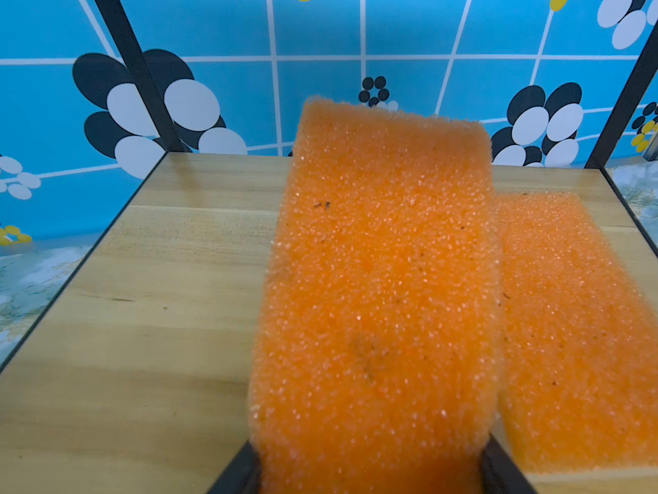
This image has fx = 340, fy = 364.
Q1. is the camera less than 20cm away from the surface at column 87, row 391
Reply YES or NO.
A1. YES

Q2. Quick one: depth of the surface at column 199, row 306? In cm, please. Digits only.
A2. 16.1

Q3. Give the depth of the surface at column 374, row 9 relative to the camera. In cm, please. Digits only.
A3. 35.4

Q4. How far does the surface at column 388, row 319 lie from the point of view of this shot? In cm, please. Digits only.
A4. 8.8

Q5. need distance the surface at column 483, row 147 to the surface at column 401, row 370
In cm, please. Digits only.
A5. 7.6

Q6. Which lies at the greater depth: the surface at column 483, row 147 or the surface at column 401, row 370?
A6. surface at column 483, row 147

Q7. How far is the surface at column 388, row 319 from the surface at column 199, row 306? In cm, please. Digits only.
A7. 10.3

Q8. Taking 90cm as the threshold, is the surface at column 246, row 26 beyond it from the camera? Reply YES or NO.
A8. NO

